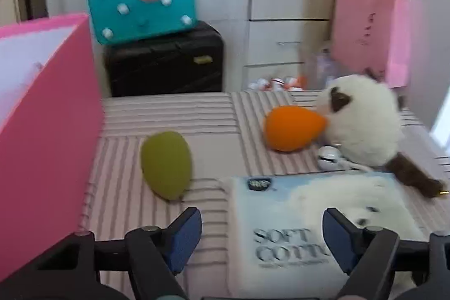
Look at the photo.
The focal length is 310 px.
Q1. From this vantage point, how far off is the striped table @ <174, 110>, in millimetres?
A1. Approximately 301 mm

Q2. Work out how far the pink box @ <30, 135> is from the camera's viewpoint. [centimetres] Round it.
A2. Approximately 12 cm

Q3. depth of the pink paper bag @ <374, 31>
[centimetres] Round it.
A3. Approximately 78 cm

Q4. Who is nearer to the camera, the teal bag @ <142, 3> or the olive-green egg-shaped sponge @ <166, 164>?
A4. The olive-green egg-shaped sponge

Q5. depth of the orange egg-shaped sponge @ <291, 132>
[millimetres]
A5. Approximately 250 mm

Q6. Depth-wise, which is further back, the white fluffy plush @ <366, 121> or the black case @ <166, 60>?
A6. The black case

